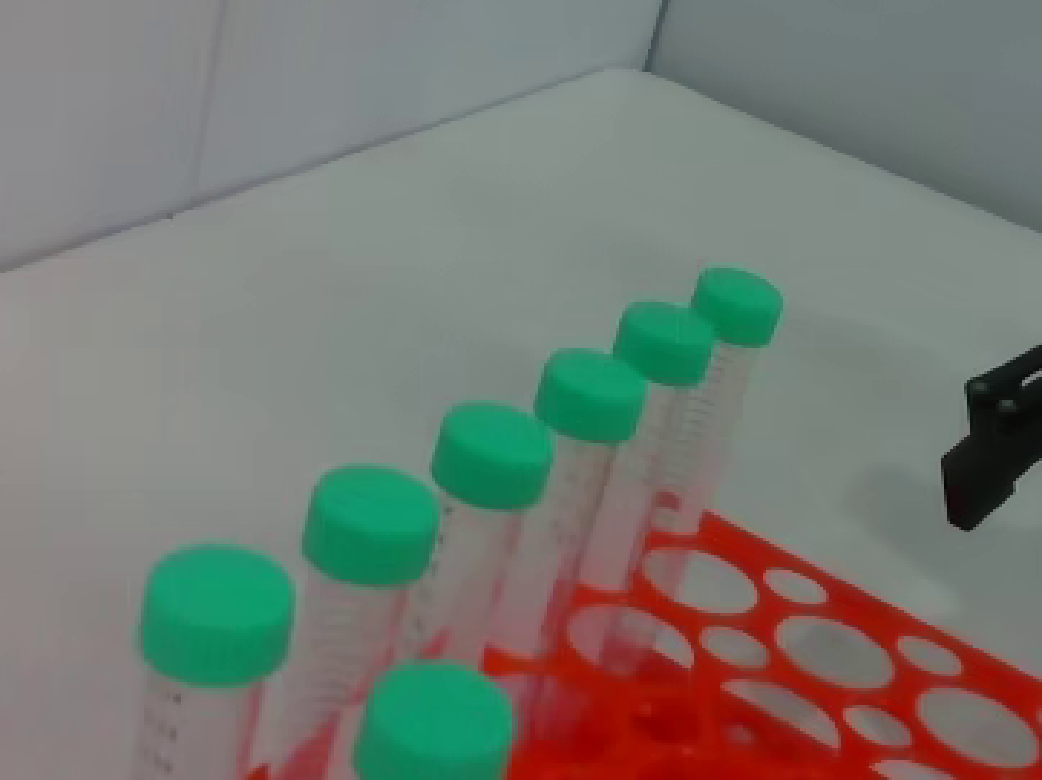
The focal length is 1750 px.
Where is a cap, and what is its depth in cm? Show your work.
Pixel: (438, 732)
Opposite edges: (364, 720), (507, 756)
Span in the image = √((507 − 364)² + (756 − 720)²) = 147 px
Real span ≈ 1.9 cm
Depth = focal length × real span ÷ span in the image = 1750 × 1.9 ÷ 147 = 22.6 cm
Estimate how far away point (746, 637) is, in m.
0.40
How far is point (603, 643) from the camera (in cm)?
39.2
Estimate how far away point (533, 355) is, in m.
0.60
